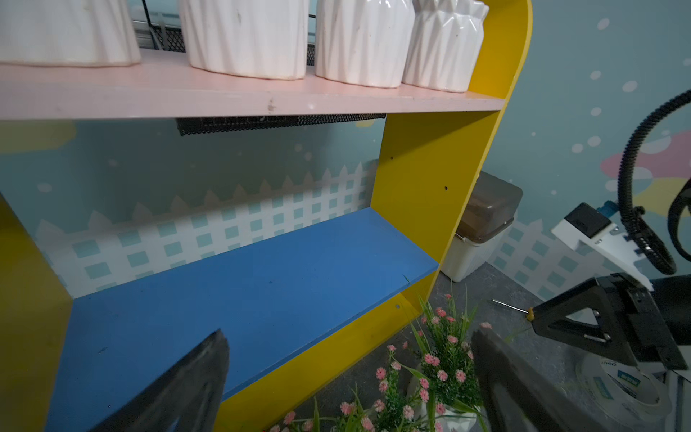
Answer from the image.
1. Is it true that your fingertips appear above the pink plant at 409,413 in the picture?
Yes.
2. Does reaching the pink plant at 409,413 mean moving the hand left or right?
Right.
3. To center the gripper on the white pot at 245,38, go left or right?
Left.
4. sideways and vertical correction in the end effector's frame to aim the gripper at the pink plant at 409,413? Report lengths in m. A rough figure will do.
Right 0.06 m, down 0.18 m.
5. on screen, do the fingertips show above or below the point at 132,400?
Above.
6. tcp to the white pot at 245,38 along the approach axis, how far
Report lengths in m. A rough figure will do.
0.12 m.
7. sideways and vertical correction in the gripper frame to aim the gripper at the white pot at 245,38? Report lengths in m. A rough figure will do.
Left 0.07 m, up 0.11 m.
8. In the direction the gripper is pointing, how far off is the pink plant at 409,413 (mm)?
61 mm.
